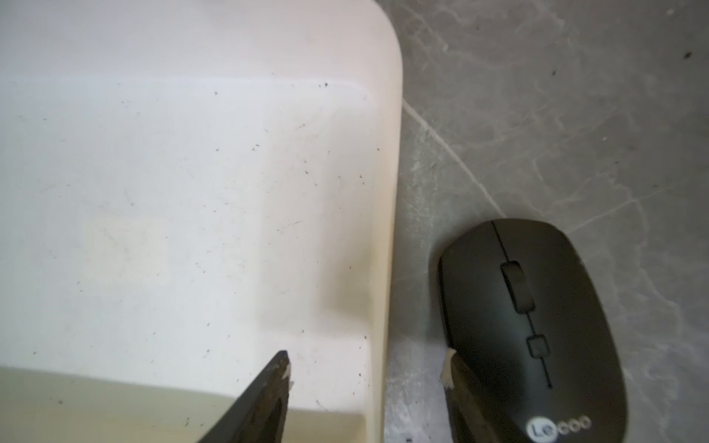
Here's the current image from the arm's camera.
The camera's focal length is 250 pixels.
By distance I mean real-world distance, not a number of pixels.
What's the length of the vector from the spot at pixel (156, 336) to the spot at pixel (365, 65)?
approximately 16.6 centimetres
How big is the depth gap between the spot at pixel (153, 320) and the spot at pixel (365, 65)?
approximately 2.7 centimetres
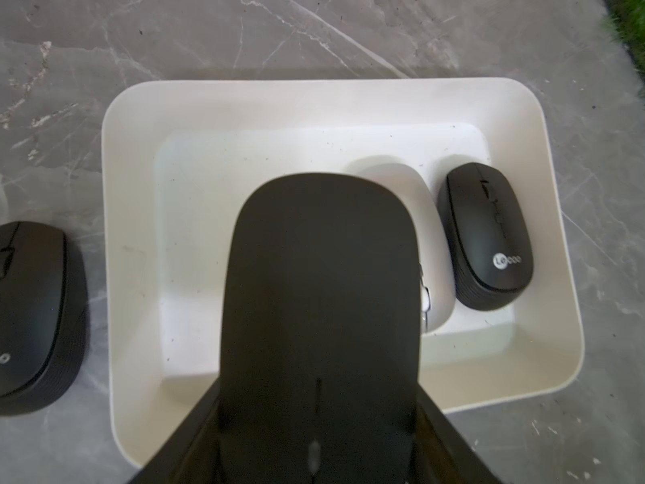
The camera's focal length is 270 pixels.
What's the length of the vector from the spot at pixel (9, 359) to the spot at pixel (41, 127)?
approximately 13.3 centimetres
